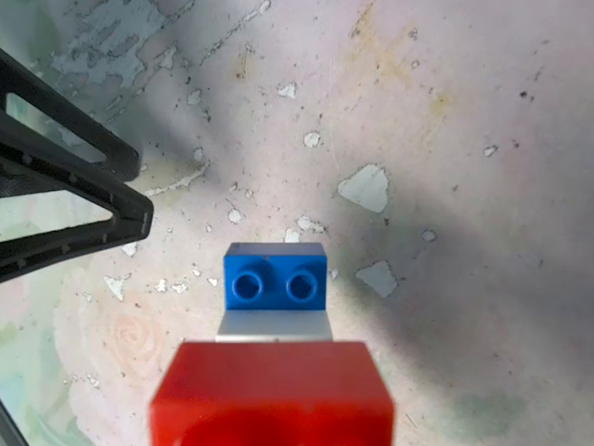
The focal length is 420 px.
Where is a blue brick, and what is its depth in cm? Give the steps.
Position in the image: (277, 274)
Opposite edges: (224, 276), (326, 276)
Size in pixels = 326 - 224 = 102 px
True size: about 2.7 cm
Depth = focal length * true size / size in pixels = 420 * 2.7 / 102 = 11.1 cm
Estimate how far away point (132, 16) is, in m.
0.22
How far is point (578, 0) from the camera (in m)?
0.15
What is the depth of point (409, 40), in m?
0.17
